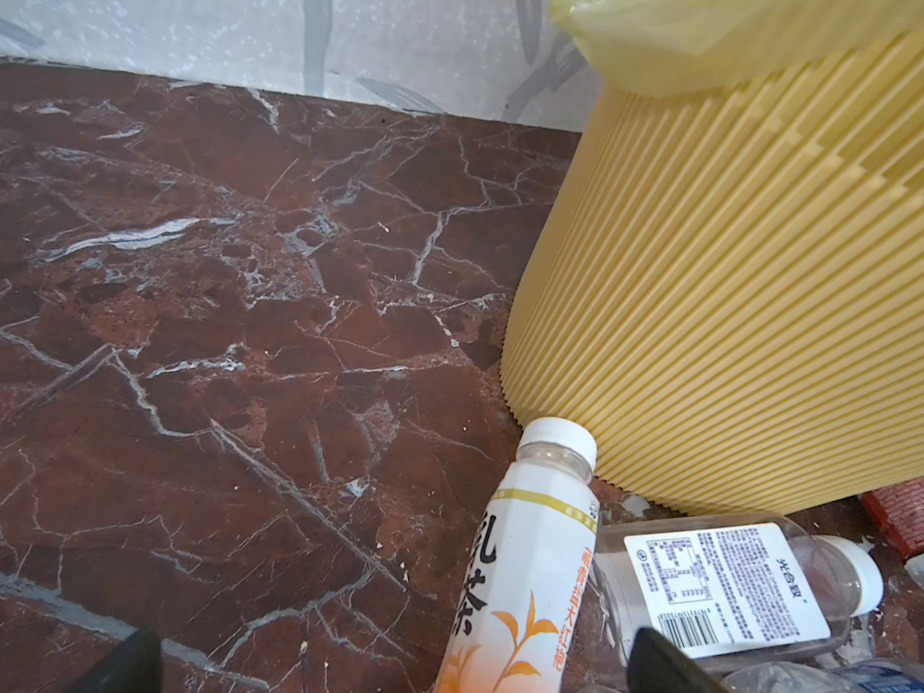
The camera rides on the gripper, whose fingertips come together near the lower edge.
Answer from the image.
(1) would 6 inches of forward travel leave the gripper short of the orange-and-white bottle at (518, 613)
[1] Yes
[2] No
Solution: 2
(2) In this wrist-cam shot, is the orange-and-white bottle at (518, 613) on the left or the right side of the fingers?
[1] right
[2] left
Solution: 1
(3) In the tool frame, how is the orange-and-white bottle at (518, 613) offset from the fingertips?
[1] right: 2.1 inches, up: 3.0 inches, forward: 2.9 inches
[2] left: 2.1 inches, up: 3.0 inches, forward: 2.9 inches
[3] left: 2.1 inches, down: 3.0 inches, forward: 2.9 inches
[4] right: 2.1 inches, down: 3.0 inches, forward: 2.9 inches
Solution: 4
